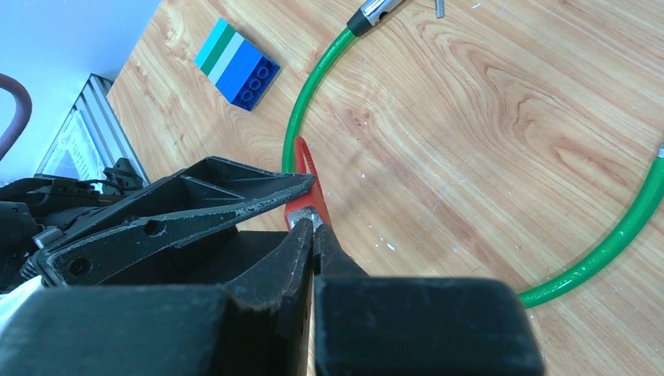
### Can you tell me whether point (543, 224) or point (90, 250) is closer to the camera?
point (90, 250)

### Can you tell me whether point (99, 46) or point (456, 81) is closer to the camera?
point (456, 81)

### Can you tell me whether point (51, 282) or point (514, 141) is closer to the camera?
point (51, 282)

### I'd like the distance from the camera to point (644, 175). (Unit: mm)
219 millimetres

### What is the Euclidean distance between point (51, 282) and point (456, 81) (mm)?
300 millimetres

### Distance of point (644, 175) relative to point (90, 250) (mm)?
323 millimetres

